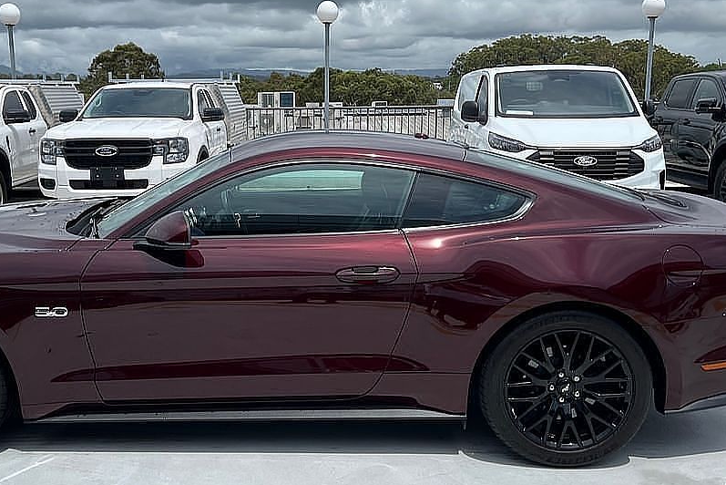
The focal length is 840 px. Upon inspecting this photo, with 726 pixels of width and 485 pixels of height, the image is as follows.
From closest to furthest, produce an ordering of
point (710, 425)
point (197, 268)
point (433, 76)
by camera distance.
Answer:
1. point (197, 268)
2. point (710, 425)
3. point (433, 76)

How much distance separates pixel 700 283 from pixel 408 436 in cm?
144

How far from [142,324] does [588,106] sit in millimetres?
7508

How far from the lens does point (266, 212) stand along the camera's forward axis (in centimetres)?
364

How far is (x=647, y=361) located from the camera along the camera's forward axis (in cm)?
362

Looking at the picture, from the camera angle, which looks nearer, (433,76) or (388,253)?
(388,253)

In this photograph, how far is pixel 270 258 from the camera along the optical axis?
137 inches

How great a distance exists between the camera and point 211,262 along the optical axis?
3.45m

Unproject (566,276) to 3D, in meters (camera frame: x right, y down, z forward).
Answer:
(0.82, 0.14, 3.50)

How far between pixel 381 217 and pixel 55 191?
6.59 meters

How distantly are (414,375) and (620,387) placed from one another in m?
0.86

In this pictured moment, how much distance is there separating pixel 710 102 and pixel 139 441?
29.8 ft

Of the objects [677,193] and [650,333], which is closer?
[650,333]

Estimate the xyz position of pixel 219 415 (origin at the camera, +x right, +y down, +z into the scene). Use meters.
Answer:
(-0.61, 0.74, 3.55)

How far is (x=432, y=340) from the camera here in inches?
139

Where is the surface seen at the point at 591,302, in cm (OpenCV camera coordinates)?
(93, 24, 352)

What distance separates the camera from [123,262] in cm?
344

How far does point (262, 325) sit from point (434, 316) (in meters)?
0.71

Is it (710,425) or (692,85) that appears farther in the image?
(692,85)

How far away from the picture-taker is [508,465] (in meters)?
3.71

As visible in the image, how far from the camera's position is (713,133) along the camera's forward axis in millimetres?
10342

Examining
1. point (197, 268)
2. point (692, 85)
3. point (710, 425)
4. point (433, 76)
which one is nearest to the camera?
point (197, 268)

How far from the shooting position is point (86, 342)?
3.45 metres
